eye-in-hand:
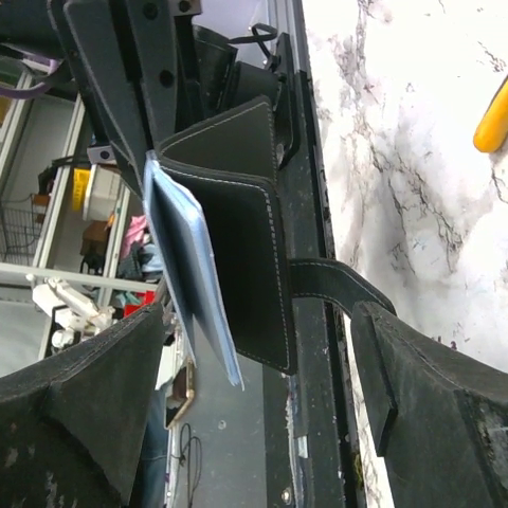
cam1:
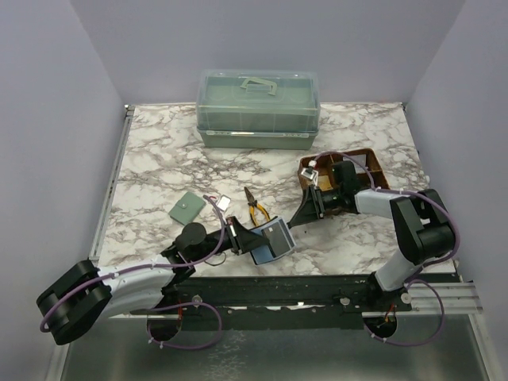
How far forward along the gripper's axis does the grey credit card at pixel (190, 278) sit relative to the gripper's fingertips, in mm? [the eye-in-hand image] 27 mm
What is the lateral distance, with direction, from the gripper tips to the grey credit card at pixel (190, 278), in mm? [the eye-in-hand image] 31 mm left
